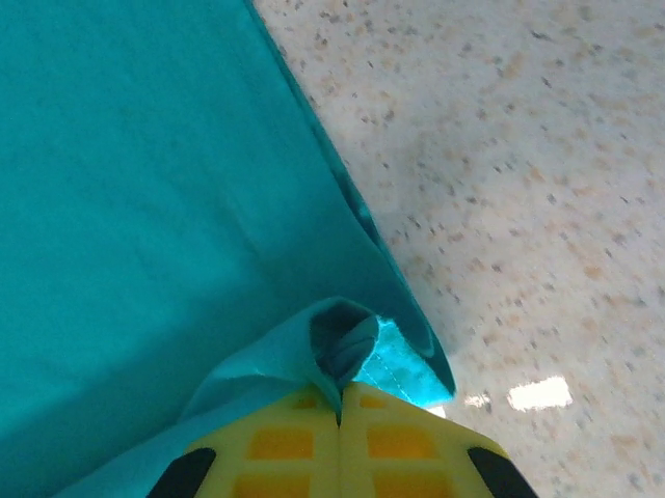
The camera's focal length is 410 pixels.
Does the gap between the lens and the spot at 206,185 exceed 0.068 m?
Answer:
yep
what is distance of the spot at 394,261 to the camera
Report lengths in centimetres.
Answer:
14.1 cm
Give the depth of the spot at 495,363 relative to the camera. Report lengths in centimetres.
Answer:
14.1 cm
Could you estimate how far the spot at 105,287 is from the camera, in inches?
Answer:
6.8 in
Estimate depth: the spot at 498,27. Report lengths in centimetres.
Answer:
12.0 cm
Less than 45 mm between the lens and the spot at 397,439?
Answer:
nope
